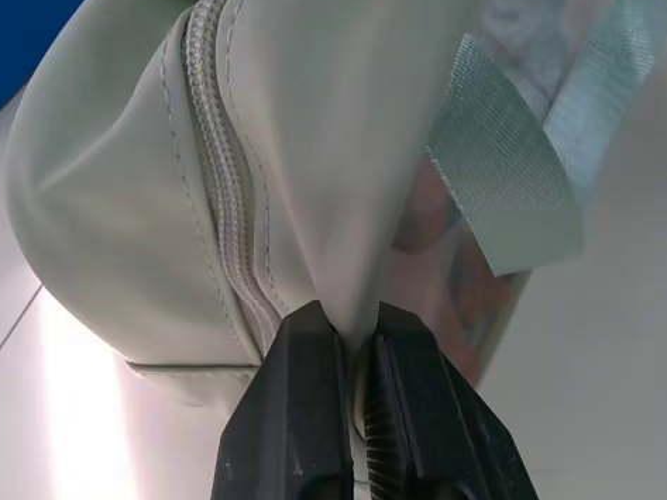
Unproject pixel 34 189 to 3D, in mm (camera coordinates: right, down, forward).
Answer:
(-62, -13, 112)

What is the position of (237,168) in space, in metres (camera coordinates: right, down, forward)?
(-0.017, -0.014, 0.098)

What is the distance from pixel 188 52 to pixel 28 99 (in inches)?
1.78

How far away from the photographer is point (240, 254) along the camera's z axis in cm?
10.5

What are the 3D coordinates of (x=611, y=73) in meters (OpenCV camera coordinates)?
(0.084, -0.054, 0.177)

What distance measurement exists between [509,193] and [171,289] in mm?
77

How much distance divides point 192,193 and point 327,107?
0.108ft

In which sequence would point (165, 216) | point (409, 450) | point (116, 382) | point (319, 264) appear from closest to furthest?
1. point (409, 450)
2. point (319, 264)
3. point (165, 216)
4. point (116, 382)

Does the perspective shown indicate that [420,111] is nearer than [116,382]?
Yes

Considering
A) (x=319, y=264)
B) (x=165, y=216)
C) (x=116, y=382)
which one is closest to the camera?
(x=319, y=264)

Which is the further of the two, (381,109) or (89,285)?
(89,285)

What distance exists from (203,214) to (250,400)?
0.046 meters

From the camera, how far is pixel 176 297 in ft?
0.403

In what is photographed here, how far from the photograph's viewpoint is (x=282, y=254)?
3.92 inches

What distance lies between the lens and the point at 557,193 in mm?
127

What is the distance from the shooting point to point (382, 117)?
0.079 metres

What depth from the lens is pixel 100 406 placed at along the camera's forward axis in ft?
0.774

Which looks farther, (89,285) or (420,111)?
(89,285)

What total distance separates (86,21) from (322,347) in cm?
9.1

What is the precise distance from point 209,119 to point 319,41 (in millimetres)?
23

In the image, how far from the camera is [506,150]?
11.8 centimetres

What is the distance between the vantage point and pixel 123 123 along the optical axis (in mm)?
102

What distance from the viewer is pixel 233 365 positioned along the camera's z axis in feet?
0.451
